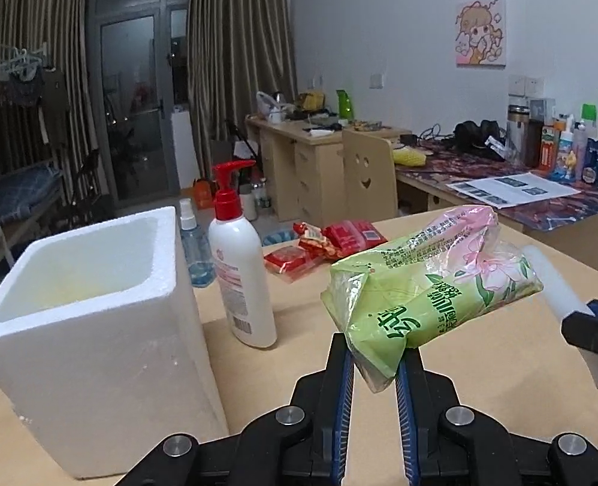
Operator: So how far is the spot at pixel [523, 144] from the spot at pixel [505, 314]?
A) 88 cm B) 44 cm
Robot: A
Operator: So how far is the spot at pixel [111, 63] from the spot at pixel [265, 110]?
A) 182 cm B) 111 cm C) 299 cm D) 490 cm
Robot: A
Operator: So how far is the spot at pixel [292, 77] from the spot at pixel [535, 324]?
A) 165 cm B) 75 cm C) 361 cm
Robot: C
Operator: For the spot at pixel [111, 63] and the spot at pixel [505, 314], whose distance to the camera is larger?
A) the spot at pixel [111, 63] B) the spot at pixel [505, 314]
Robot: A
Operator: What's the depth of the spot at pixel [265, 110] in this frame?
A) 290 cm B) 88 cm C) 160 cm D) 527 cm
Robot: A
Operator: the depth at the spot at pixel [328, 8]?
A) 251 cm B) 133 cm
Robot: A
